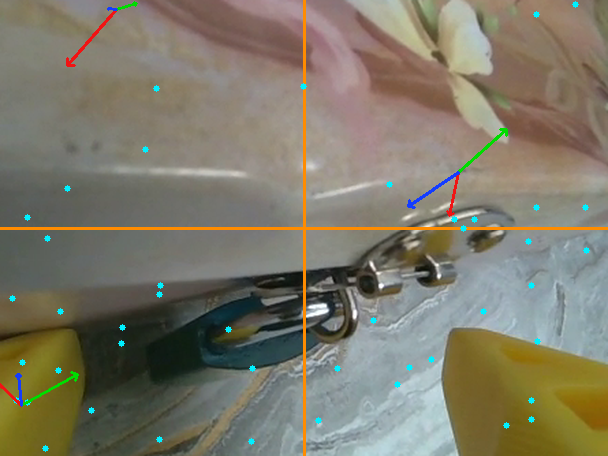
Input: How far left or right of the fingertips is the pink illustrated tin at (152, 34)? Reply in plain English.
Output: About 0.8 centimeters to the left, I think.
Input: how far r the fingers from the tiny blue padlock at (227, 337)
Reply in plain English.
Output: About 0.7 centimeters from the tiny blue padlock at (227, 337).
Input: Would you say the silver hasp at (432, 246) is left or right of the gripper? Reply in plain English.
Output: The silver hasp at (432, 246)? right.
